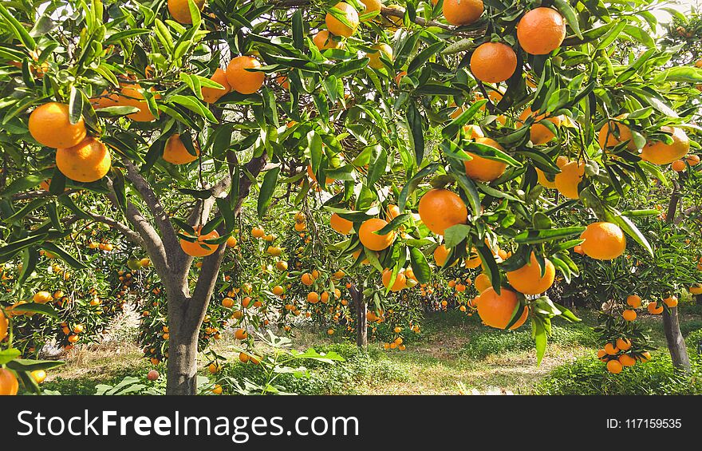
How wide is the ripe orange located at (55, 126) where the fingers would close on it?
Looks like 0.075 m.

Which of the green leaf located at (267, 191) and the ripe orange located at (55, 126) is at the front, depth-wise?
The ripe orange, it seems.

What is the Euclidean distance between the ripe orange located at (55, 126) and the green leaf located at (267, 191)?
~0.293 m

